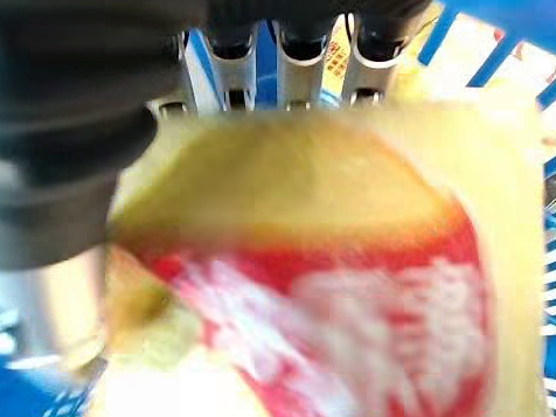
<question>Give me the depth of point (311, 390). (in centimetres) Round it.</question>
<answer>11cm</answer>
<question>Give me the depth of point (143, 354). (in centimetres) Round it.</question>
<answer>11cm</answer>
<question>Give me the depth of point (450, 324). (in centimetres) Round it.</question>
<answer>12cm</answer>
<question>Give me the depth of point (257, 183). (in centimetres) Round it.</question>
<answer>14cm</answer>
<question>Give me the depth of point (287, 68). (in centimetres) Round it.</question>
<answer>15cm</answer>
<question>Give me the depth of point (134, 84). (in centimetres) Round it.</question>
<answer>7cm</answer>
